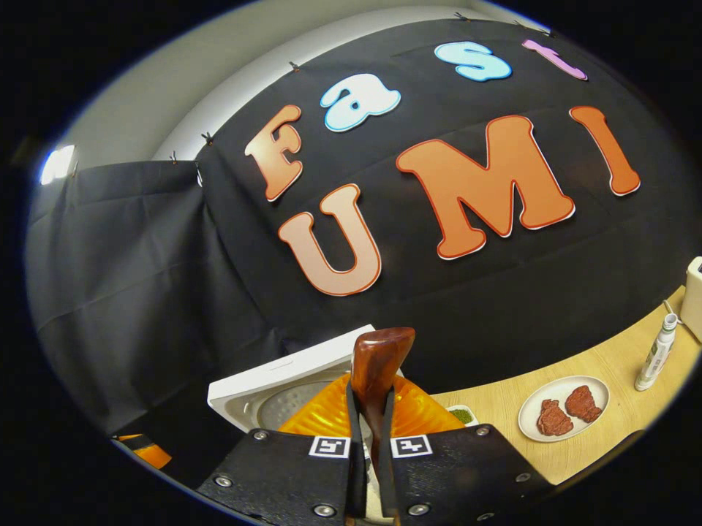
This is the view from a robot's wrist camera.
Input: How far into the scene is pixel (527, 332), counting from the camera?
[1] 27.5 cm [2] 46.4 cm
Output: 2
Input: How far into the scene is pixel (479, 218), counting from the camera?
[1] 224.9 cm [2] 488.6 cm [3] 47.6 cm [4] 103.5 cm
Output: 3
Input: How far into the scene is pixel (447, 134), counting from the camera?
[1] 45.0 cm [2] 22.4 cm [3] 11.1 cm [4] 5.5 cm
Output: 1
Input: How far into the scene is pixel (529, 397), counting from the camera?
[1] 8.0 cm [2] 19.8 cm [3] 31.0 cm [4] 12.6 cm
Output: 3
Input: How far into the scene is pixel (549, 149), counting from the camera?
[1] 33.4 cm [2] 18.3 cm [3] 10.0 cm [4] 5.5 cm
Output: 1
